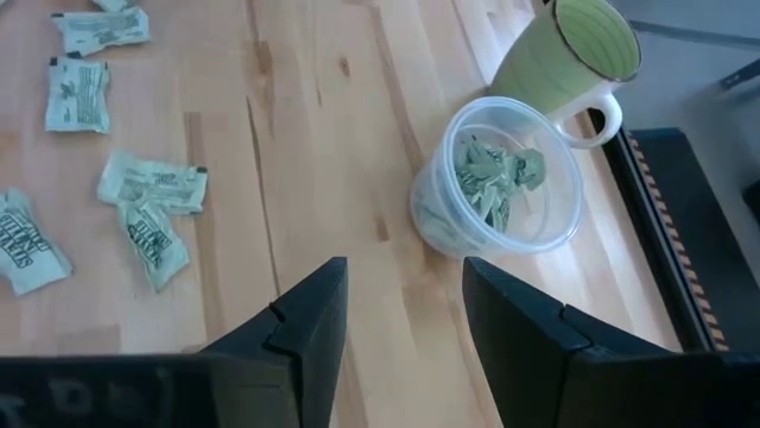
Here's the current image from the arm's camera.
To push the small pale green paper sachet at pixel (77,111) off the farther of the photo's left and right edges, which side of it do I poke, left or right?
left

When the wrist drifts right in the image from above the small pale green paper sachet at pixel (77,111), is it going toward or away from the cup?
toward

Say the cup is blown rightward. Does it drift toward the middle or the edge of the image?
the edge

